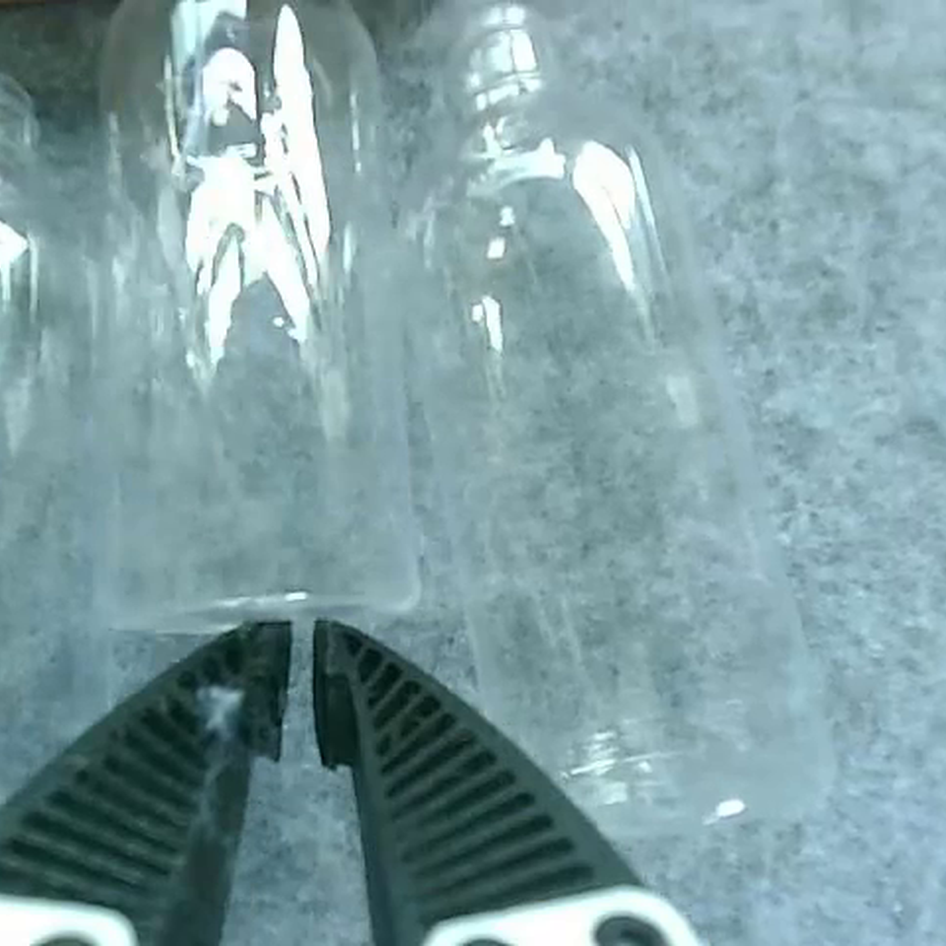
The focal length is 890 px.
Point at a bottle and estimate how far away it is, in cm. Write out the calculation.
Location: (635, 629)
Edge pixels: (435, 460), (726, 378)
Apparent size = √((726 − 435)² + (460 − 378)²) = 302 px
True size ≈ 5.0 cm
Depth = focal length × true size ÷ apparent size = 890 × 5.0 ÷ 302 = 14.7 cm
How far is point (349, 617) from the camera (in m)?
0.140
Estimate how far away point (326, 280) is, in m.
0.148
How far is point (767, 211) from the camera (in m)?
0.153
